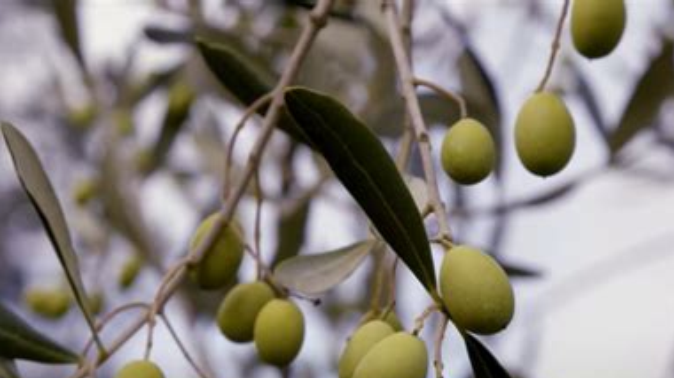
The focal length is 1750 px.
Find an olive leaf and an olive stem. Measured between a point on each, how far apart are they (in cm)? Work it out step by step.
Olive leaf: at (48, 212), depth ≈ 39.7 cm
Olive stem: at (440, 348), depth ≈ 34.8 cm
Gap across the image ≈ 8.9 cm
Depth gap = 39.7 - 34.8 = 4.9 cm
Distance = sqrt(gap across the image^2 + depth gap^2) = sqrt(8.9^2 + 4.9^2) = 10.2 cm
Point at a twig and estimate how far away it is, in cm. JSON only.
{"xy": [444, 93], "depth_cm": 40.1}
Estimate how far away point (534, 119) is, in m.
0.379
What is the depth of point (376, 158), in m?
0.351
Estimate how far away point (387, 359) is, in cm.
34.2
